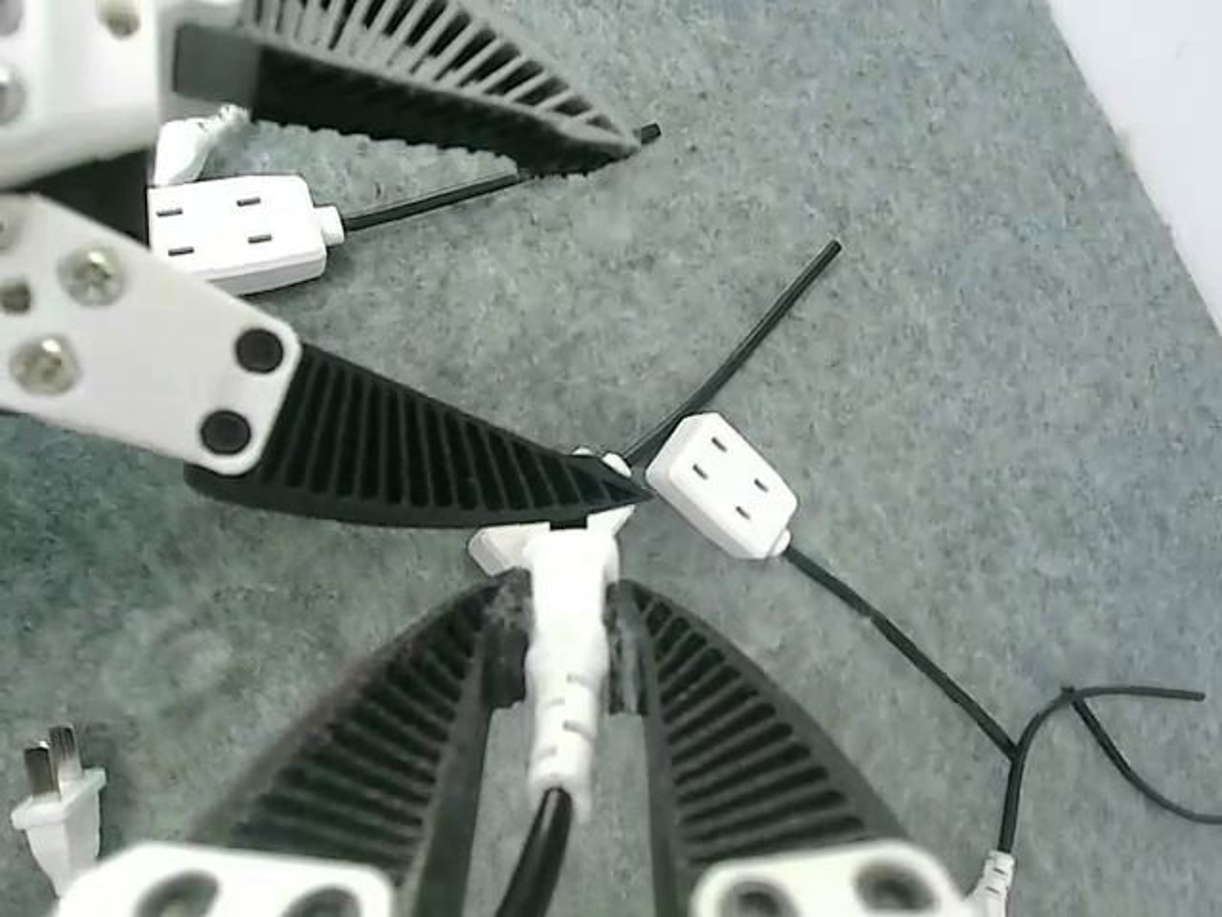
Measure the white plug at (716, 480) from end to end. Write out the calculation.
True size ≈ 5.7 cm
Edges: (672, 436), (784, 548)
Size in the image = √((784 − 672)² + (548 − 436)²) = 158 px
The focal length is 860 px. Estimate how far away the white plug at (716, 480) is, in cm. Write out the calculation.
Depth = focal length × true size ÷ size in the image = 860 × 5.7 ÷ 158 = 31.0 cm
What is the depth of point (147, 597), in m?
0.243
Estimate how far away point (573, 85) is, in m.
0.133
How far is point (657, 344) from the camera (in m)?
0.314
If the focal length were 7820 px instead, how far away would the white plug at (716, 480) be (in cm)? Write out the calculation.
Depth = focal length × true size ÷ size in the image = 7820 × 5.7 ÷ 158 = 282.1 cm
